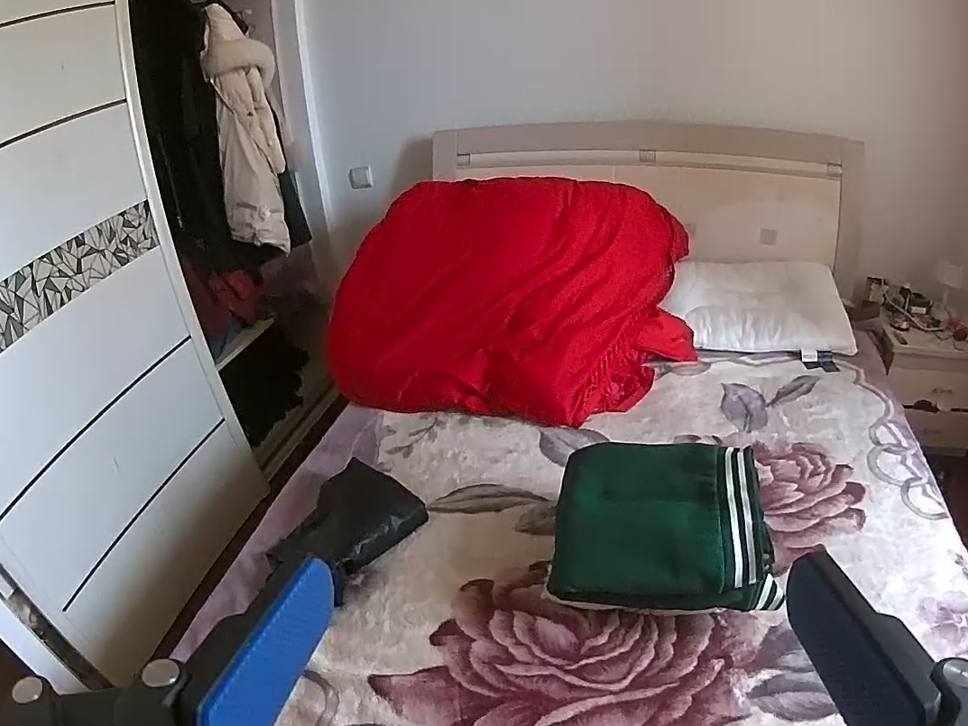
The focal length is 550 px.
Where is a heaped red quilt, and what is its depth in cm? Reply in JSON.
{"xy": [498, 292], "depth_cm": 95.6}
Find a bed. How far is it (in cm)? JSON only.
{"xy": [895, 500], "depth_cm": 69.0}
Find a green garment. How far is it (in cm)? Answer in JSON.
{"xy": [661, 528], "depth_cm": 56.2}
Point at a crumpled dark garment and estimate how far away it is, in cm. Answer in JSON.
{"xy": [357, 514], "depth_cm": 69.5}
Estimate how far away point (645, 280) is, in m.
1.04
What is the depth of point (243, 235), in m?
1.17
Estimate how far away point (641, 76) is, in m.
1.10
